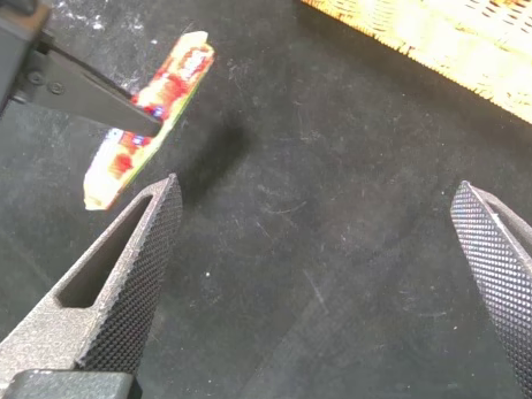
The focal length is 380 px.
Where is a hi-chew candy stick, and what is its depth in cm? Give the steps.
Pixel: (126, 151)
Edge pixels: (86, 206), (207, 38)
Size in the image = sqrt((207 - 86)^2 + (206 - 38)^2) = 207 px
Physical size ≈ 13.8 cm
Depth = focal length * physical size / size in the image = 380 * 13.8 / 207 = 25.3 cm
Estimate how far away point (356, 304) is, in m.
0.262
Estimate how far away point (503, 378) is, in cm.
23.7
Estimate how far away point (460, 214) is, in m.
0.119
